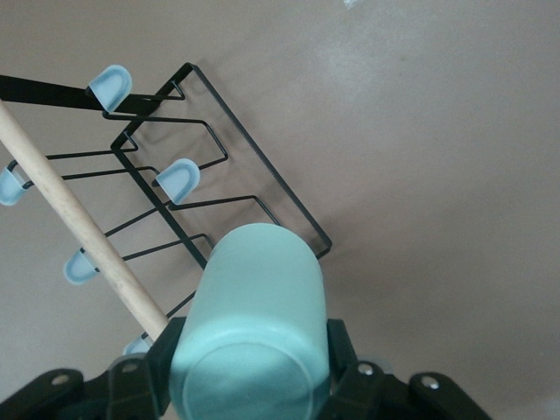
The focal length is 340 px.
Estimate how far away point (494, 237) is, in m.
0.296
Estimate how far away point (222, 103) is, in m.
0.334
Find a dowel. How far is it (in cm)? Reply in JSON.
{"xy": [79, 227], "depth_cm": 19.1}
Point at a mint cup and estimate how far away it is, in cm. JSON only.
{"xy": [254, 325], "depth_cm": 11.4}
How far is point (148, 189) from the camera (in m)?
0.376
